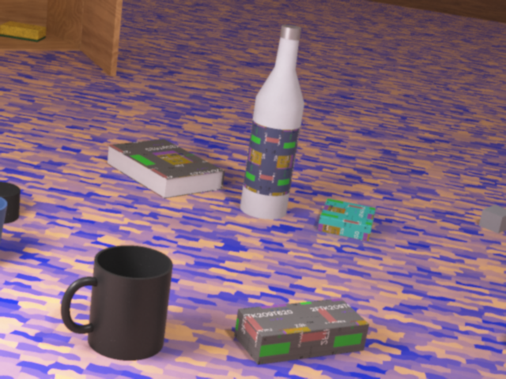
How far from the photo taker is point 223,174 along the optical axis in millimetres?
1474

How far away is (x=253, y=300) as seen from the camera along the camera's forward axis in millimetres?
1115

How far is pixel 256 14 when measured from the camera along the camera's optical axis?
3.380 m

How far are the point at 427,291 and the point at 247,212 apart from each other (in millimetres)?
327

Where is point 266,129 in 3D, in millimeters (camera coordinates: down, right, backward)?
(-92, 21, -1337)

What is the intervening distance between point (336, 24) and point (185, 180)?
2.137 m

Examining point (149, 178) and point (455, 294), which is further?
point (149, 178)

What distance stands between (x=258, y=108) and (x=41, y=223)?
0.369 meters

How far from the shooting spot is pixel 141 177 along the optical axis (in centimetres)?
145.1

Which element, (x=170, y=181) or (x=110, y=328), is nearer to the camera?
(x=110, y=328)

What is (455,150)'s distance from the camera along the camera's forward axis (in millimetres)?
1926

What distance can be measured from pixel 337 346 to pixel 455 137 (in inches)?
44.37

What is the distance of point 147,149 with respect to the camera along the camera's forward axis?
1.521m

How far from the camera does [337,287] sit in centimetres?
118.7

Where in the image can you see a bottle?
(274, 135)

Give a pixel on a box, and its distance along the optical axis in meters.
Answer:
(300, 330), 0.981 meters

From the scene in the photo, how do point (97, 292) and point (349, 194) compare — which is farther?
point (349, 194)

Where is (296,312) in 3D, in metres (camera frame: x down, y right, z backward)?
(0.144, 0.051, -1.021)

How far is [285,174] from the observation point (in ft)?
4.484
